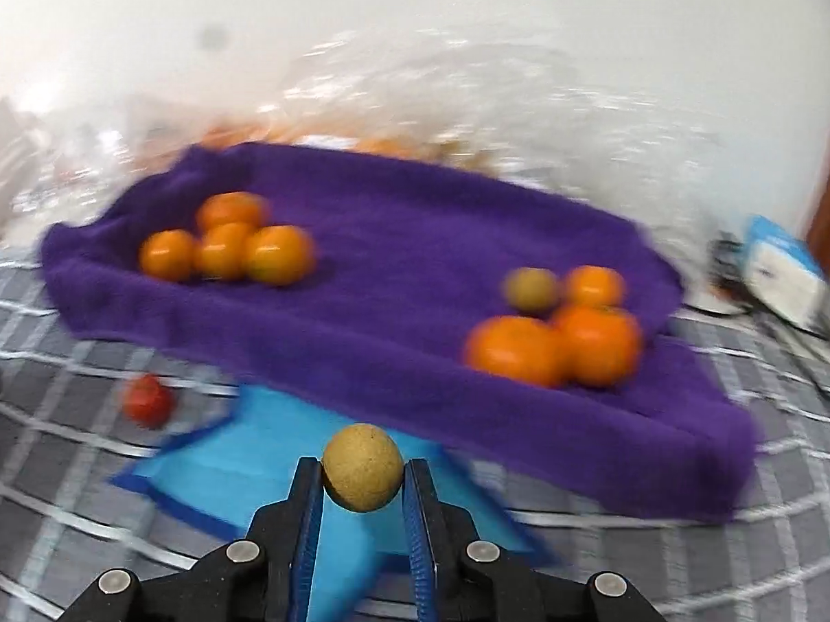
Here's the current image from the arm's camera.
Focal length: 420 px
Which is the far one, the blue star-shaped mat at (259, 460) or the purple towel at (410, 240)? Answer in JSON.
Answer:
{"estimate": "purple towel"}
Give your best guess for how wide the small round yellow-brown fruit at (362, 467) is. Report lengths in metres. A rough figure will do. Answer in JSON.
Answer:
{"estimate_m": 0.02}
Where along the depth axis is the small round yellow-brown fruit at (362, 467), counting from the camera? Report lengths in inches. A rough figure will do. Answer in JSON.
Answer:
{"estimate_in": 4}
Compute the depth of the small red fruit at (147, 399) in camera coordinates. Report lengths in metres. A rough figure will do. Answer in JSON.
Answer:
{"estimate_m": 0.16}
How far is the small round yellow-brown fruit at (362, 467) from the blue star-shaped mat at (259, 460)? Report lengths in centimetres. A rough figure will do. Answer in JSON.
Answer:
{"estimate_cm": 7}
